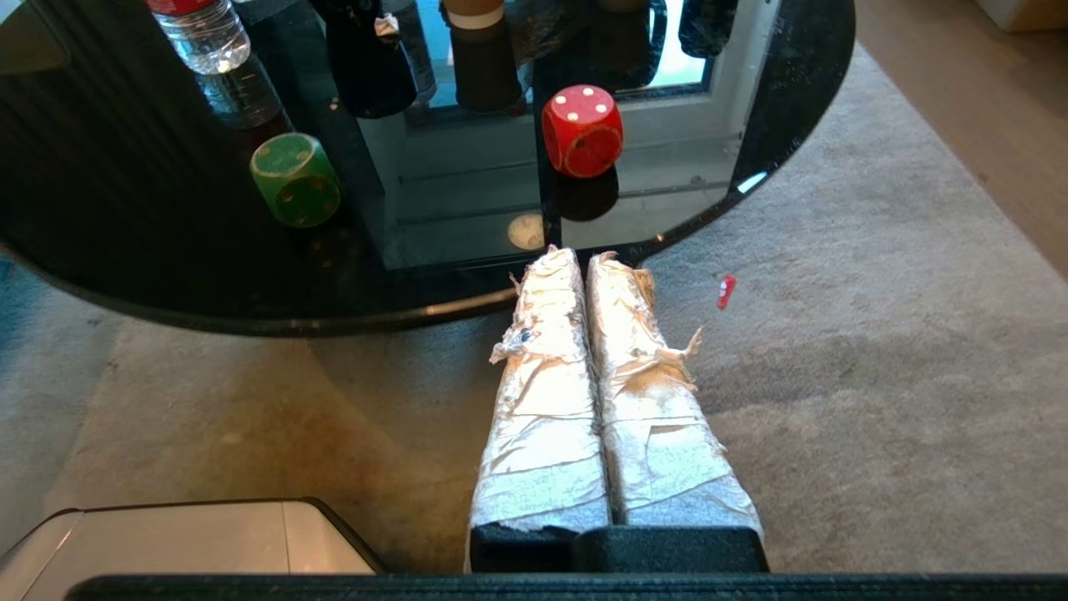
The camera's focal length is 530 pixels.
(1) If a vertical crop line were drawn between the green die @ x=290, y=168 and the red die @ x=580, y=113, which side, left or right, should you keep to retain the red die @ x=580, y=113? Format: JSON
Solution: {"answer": "right"}
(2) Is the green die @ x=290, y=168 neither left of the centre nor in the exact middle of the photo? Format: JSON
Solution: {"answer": "no"}
